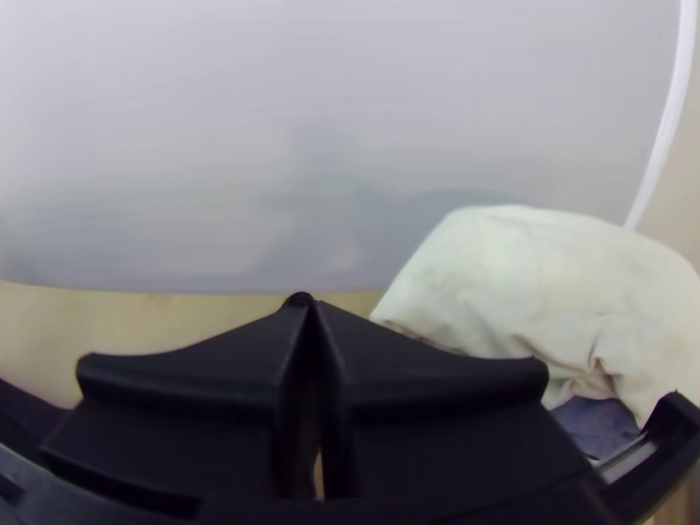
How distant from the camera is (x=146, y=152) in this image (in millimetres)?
347

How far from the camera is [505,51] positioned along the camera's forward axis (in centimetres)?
29.7

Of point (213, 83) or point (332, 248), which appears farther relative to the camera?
point (332, 248)

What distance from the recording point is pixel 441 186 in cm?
42.7

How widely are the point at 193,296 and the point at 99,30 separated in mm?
371

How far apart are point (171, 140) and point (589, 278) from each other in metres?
0.44

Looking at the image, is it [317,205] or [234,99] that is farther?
[317,205]

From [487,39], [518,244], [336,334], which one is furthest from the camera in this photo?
[487,39]

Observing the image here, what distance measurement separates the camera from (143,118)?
314 mm

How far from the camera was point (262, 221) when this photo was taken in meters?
0.44

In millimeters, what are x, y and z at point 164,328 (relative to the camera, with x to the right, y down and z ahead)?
(-241, 94, 389)

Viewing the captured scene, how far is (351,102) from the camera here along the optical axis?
336 millimetres

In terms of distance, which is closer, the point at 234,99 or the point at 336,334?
the point at 336,334

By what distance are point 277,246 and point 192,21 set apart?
0.32 m

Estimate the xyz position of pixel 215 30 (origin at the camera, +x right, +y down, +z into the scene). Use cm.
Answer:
(-13.2, -23.3, 25.7)

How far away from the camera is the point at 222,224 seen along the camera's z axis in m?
0.44

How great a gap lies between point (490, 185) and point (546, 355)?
315 millimetres

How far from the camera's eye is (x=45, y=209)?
382 millimetres

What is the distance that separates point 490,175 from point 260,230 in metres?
0.33

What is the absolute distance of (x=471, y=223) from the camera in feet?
0.85

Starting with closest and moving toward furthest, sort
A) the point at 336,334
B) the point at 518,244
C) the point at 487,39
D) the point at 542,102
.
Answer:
the point at 336,334, the point at 518,244, the point at 487,39, the point at 542,102

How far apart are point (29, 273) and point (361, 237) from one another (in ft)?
2.35

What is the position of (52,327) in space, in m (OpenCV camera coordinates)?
(-0.460, 0.122, 0.365)
